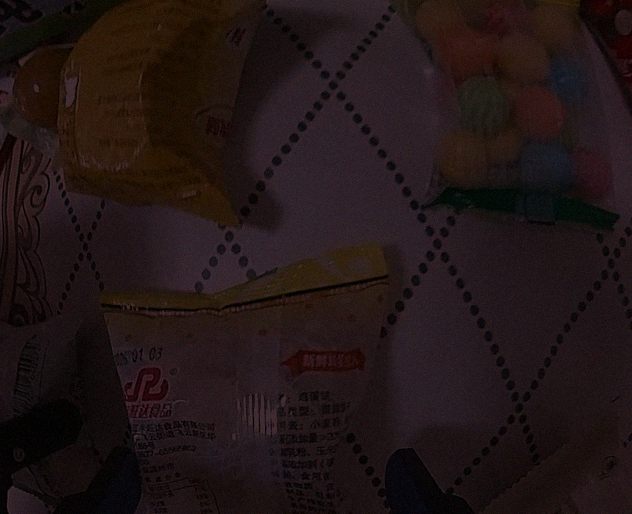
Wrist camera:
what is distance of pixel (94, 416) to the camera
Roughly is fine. 0.17 m
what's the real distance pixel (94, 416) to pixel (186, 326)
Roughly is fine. 0.08 m
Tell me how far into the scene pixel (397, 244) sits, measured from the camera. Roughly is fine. 0.14 m
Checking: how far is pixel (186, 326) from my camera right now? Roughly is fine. 0.14 m
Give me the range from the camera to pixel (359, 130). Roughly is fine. 0.15 m
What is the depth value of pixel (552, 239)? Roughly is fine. 0.14 m
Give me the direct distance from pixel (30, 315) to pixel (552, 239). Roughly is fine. 0.24 m
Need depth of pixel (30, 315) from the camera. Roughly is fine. 0.18 m
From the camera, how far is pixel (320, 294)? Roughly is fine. 0.14 m
